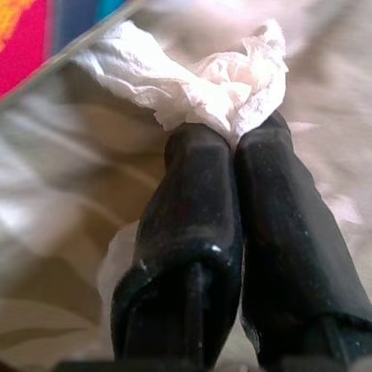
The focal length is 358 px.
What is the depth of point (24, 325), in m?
0.106
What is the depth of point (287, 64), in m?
0.098
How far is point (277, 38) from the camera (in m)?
0.096
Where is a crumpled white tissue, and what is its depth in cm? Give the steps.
Position in the image: (214, 90)
Edge pixels: (100, 84), (285, 82)
Size in the image = sqrt((285 - 100)^2 + (84 - 82)^2) = 185 px
Actual size ≈ 4.9 cm
Depth = focal length * actual size / size in the image = 358 * 4.9 / 185 = 9.5 cm
